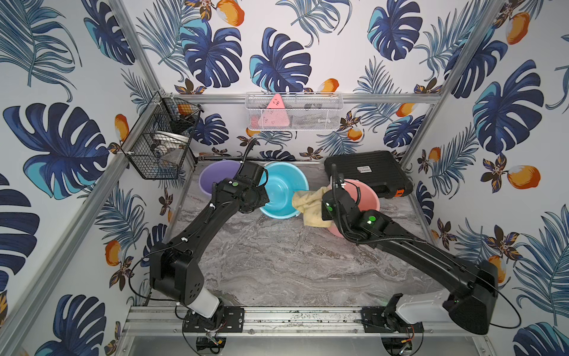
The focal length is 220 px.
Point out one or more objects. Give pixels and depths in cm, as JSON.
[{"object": "black wire basket", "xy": [155, 147], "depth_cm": 85.0}, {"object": "black plastic tool case", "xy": [381, 168], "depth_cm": 111.9}, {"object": "pink triangular item", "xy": [276, 117], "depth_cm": 89.0}]
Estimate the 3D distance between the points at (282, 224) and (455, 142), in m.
0.78
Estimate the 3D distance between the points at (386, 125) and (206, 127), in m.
0.88
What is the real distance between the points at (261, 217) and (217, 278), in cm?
31.3
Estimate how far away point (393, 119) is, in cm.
106.0
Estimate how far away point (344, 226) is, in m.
0.55
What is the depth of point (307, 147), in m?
1.20
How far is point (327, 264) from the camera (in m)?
0.89
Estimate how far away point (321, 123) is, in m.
0.91
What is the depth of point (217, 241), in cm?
94.7
